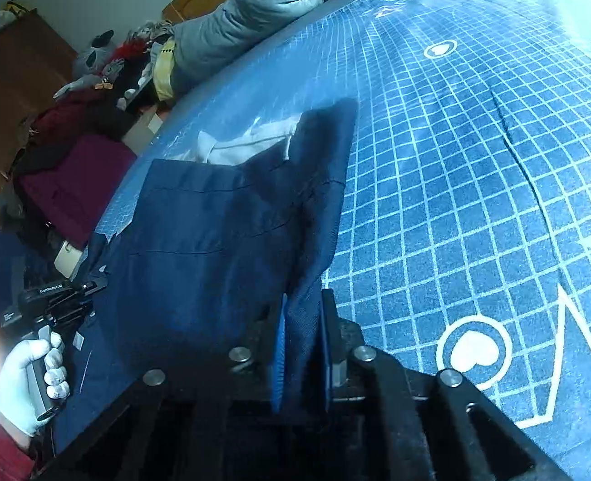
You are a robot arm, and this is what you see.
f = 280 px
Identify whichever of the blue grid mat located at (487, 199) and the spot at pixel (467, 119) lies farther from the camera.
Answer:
the spot at pixel (467, 119)
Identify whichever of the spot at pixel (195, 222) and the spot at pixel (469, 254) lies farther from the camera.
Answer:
the spot at pixel (195, 222)
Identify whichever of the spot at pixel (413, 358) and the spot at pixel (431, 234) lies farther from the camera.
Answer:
the spot at pixel (431, 234)
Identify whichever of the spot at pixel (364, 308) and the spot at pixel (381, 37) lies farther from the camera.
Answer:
the spot at pixel (381, 37)
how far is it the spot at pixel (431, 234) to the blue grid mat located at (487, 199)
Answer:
3.3 centimetres
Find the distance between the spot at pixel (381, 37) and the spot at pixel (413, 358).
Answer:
36.6 centimetres
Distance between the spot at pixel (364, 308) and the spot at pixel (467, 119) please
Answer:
13.1 centimetres
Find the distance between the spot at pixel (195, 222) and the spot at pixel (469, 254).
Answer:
19.1 centimetres
